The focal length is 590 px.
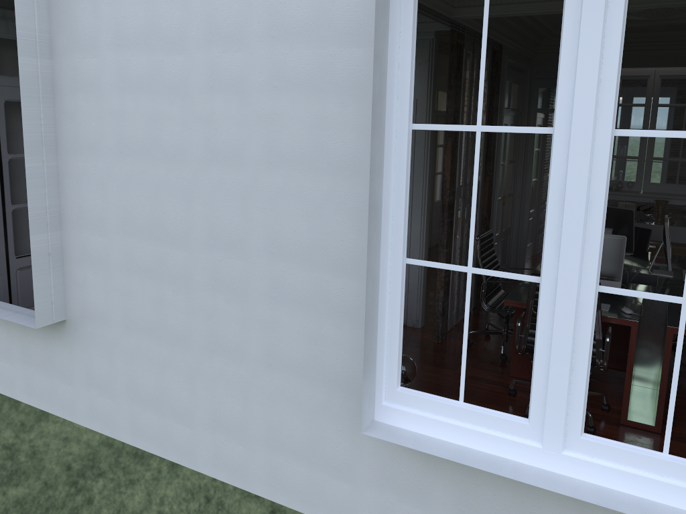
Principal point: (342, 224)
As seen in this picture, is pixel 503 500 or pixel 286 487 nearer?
pixel 503 500

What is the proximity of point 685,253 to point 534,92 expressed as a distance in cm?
260

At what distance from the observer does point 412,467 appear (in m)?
2.68

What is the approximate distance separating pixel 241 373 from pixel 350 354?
685 mm

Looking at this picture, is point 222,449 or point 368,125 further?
point 222,449

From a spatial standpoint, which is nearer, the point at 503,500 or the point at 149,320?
the point at 503,500

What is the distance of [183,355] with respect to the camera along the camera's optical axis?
329cm

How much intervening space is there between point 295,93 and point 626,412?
10.1 feet

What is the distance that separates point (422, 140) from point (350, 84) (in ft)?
9.79

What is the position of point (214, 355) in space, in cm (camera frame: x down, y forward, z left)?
(71, 318, 69)

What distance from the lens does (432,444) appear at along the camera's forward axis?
7.87ft

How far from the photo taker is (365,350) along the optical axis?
2.43m

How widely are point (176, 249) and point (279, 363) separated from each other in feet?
2.76

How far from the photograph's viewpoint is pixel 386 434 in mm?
2467

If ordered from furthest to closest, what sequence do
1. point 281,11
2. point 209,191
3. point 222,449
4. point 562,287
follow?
point 222,449 → point 209,191 → point 281,11 → point 562,287

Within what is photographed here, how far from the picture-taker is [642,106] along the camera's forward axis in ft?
23.6

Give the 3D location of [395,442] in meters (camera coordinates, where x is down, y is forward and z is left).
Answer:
(0.89, 2.41, -0.21)

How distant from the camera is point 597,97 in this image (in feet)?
6.53

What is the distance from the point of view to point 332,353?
9.21 feet

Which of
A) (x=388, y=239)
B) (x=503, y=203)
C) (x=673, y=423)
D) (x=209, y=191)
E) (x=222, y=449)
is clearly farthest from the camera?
(x=503, y=203)

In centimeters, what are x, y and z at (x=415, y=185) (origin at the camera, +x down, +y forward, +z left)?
(-36, 556, -68)

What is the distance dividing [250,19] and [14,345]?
9.41ft

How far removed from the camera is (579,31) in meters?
1.99
